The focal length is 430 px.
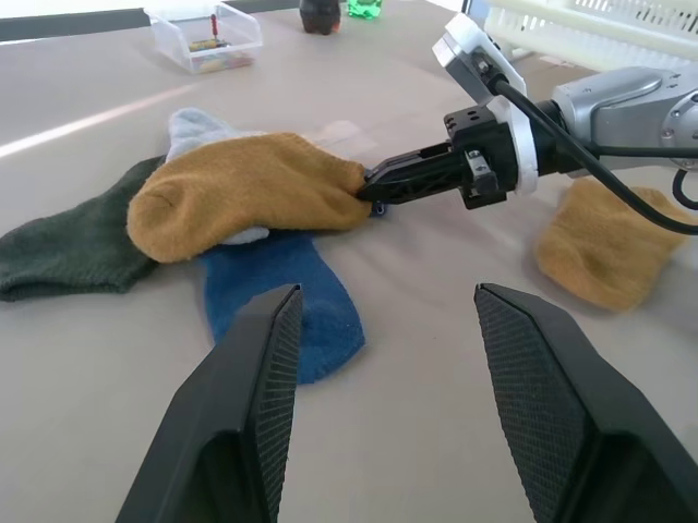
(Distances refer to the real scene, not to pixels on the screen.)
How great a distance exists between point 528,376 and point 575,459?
0.017m

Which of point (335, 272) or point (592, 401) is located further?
point (335, 272)

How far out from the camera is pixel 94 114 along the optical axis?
40.7 centimetres

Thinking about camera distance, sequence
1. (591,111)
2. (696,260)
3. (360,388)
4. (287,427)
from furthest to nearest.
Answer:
(696,260)
(591,111)
(360,388)
(287,427)

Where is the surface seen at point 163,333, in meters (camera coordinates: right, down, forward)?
(-0.098, 0.037, 0.227)

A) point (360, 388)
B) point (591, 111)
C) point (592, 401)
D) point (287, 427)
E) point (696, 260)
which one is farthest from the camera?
point (696, 260)

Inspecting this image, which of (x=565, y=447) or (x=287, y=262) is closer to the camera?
(x=565, y=447)

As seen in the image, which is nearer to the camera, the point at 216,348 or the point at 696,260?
the point at 216,348

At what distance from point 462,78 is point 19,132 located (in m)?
0.377

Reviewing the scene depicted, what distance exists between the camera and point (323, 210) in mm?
280

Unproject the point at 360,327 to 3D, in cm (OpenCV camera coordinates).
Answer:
(0.6, 3.4, 23.4)

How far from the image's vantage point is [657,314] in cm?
26.5

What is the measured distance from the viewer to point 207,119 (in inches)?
14.09

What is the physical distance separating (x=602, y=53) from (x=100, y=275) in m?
0.486

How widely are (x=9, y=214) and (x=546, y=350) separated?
0.350 metres

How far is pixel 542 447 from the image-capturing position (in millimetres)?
71

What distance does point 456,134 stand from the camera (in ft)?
0.865

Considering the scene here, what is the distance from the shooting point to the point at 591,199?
0.335 metres

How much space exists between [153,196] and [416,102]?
13.26 inches

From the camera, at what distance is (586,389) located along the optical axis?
6.3cm

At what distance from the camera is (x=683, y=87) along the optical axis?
23.1 cm

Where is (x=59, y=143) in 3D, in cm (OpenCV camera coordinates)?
(-24.8, -10.5, 36.4)

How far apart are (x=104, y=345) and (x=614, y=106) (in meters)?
0.310
